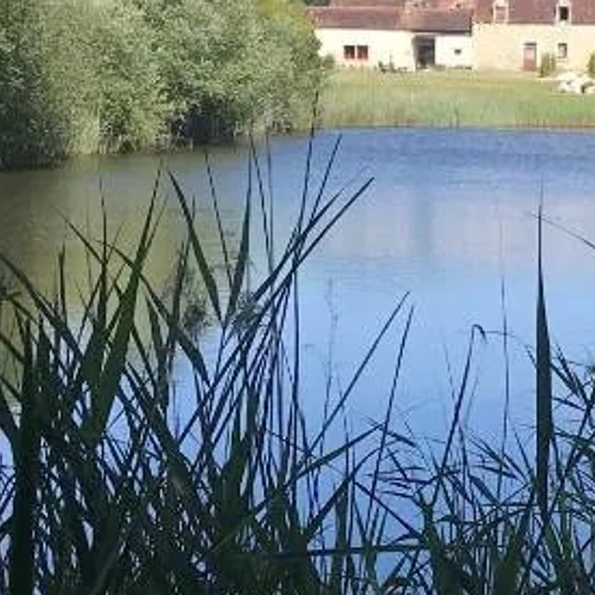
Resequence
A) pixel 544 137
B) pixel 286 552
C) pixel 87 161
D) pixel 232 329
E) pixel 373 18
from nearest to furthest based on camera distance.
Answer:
1. pixel 286 552
2. pixel 232 329
3. pixel 87 161
4. pixel 544 137
5. pixel 373 18

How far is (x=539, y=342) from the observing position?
1.68 metres

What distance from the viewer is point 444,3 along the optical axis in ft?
206

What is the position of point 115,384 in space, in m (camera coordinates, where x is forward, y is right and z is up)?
(1.64, -0.18, -0.09)

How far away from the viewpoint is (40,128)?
58.6 feet

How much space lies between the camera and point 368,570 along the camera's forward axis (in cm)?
189

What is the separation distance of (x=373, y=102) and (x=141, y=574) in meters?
28.8

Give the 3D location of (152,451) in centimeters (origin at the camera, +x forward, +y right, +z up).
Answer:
(171, -15, -16)

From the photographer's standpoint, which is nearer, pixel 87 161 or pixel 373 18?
pixel 87 161

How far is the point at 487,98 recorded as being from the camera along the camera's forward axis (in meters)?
32.6

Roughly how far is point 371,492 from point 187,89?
2140cm

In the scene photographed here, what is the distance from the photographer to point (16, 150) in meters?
17.4

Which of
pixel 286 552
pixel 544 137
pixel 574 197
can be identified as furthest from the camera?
pixel 544 137

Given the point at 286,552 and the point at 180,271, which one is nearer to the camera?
the point at 286,552

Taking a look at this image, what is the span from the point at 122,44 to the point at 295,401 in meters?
18.8

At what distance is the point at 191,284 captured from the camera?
9.83 feet

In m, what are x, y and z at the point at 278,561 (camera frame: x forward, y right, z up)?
(1.60, -0.02, -0.26)

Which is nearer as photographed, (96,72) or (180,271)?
(180,271)

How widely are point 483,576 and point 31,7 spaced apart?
16397 mm

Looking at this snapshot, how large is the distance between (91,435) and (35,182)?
14179 millimetres

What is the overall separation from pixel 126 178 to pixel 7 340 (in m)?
14.9

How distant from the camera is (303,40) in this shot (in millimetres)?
29249

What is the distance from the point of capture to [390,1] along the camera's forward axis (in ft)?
211
